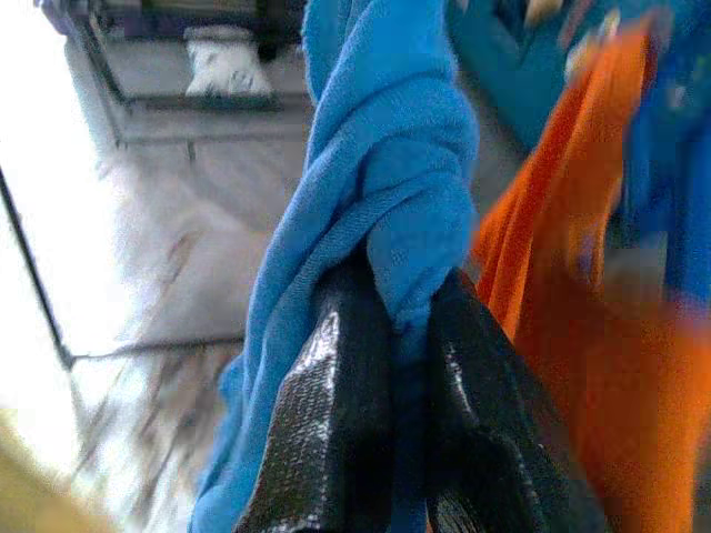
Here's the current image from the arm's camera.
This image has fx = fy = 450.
Between the spot at pixel (90,260) and the spot at pixel (419,86), which is at greater depth? Answer in a sentence.
Measured from the camera, the farther of the spot at pixel (90,260) and the spot at pixel (419,86) is the spot at pixel (90,260).
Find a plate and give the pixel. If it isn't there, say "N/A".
N/A
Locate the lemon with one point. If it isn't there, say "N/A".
N/A
